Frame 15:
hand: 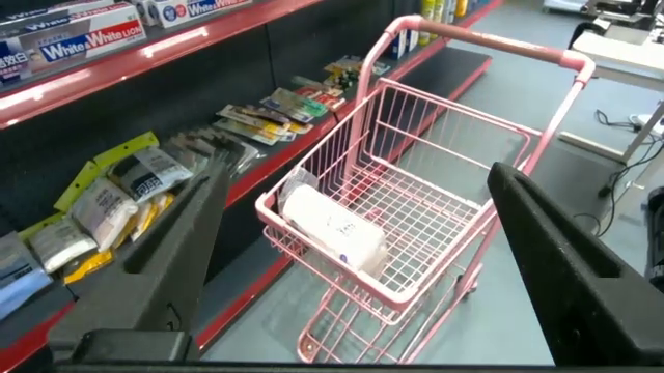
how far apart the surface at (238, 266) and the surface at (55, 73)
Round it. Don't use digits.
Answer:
Eighty centimetres
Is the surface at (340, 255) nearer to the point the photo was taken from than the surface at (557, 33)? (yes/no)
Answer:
Yes
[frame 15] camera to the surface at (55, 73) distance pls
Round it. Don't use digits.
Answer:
Fifty-three centimetres
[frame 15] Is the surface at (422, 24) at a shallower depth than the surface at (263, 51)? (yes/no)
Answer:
Yes
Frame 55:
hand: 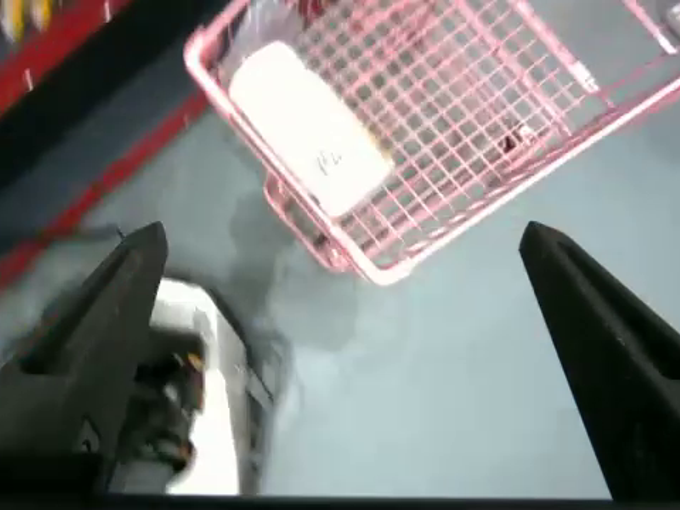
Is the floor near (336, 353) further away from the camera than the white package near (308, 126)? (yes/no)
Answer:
Yes
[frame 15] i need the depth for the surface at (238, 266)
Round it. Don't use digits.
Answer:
One hundred eighteen centimetres
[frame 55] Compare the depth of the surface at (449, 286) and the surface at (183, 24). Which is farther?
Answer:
The surface at (449, 286)
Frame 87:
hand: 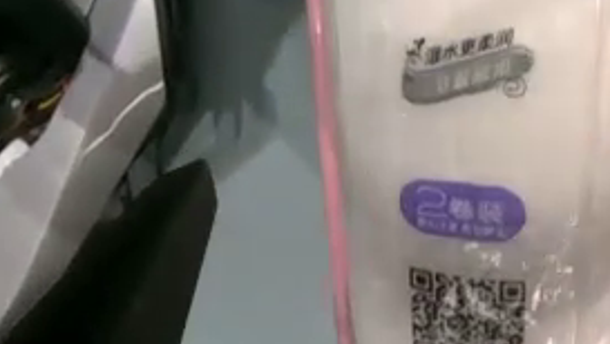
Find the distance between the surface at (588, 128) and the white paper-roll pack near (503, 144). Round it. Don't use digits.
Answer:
Two centimetres
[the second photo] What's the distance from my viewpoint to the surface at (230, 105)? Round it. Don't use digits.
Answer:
Forty-four centimetres
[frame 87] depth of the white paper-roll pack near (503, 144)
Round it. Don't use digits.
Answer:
Fifteen centimetres
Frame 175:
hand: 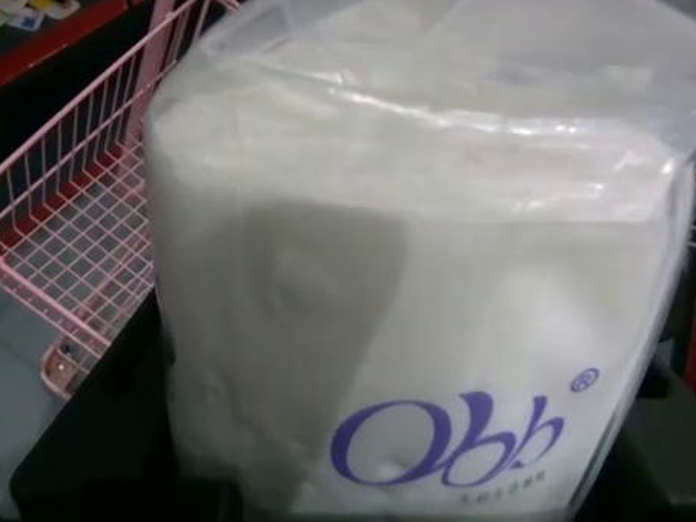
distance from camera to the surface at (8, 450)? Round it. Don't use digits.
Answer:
One hundred one centimetres
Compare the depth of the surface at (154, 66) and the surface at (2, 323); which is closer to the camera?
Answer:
The surface at (154, 66)
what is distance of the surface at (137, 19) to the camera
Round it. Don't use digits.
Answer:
One hundred one centimetres
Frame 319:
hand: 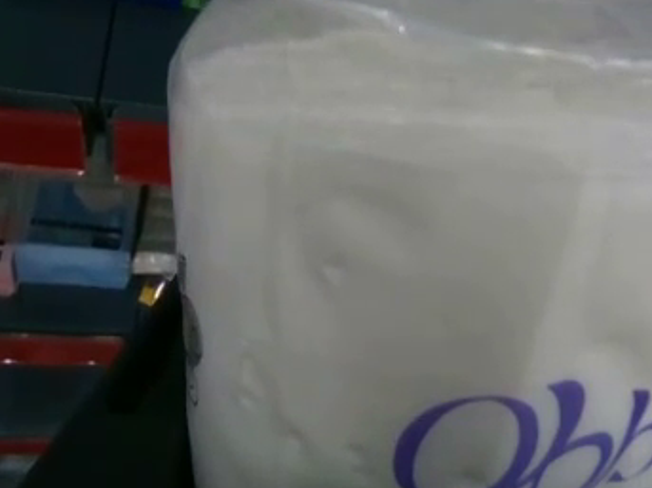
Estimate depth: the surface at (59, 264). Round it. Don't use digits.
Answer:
Seventy-one centimetres
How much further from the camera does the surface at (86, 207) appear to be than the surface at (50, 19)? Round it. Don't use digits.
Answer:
Thirty-five centimetres
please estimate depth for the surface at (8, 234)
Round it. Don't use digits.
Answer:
Seventy centimetres
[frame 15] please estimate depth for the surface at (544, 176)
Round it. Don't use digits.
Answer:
One hundred sixty-six centimetres
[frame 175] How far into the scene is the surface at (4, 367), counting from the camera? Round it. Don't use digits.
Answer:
One hundred four centimetres
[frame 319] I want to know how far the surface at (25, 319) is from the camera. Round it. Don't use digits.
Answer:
Seventy-one centimetres
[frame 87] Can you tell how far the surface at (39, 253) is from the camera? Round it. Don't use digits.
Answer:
Eighty centimetres
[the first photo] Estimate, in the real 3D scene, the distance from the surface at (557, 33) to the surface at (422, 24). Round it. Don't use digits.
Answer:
Two hundred sixty centimetres
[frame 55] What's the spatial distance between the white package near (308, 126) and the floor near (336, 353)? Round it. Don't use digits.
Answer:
Eighty-one centimetres
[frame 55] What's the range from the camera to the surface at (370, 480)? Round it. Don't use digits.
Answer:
One hundred fifteen centimetres
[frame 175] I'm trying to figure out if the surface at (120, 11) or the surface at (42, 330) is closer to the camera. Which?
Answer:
The surface at (120, 11)
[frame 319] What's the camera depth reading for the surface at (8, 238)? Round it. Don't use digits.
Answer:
Seventy centimetres
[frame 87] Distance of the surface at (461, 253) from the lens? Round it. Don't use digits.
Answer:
Sixteen centimetres
